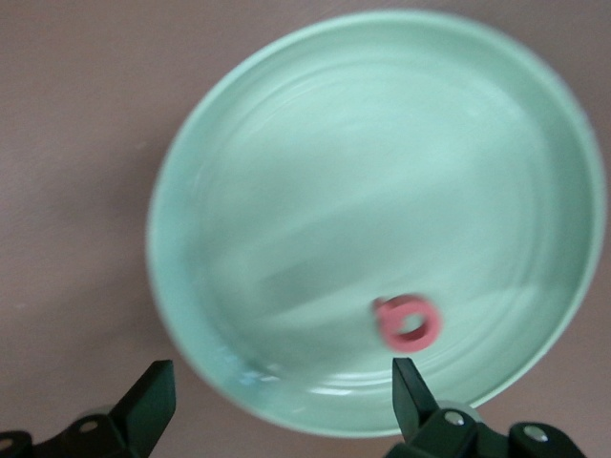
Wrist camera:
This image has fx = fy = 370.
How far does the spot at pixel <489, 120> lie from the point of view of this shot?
The distance between the lens and the spot at pixel <489, 120> is 6.4 in.

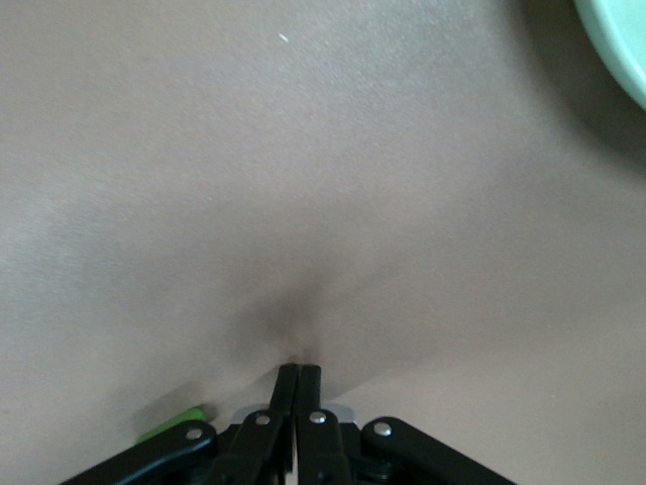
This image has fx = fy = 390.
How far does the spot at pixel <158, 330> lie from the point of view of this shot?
The distance between the lens and the spot at pixel <158, 330> is 5.9 in.

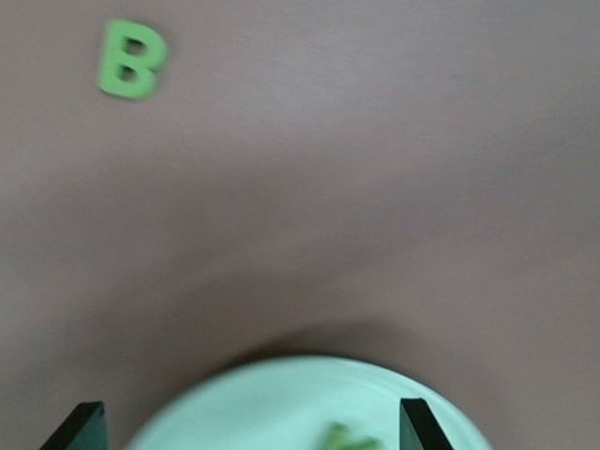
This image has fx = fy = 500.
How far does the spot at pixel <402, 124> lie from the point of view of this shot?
The distance between the lens and the spot at pixel <402, 124> is 9.1 in.

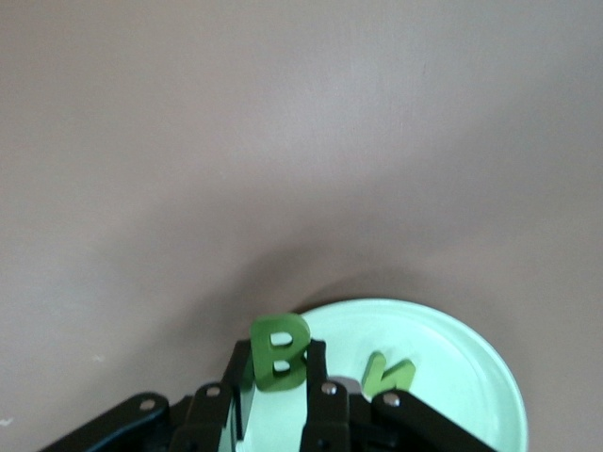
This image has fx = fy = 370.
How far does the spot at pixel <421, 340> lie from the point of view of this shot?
The distance between the lens and the spot at pixel <421, 340> is 9.2 in.

